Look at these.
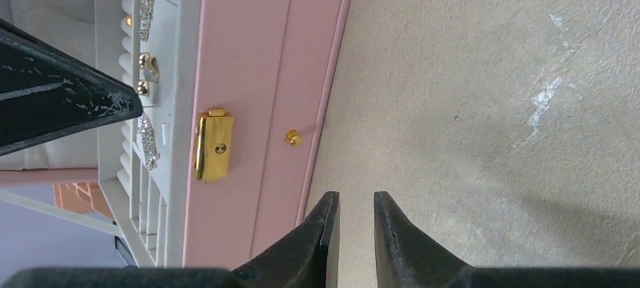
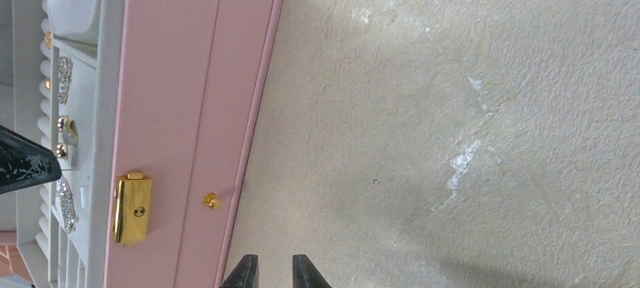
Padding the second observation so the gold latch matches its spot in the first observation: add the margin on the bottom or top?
bottom
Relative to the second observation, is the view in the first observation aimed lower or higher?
lower
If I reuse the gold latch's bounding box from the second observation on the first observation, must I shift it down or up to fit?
up
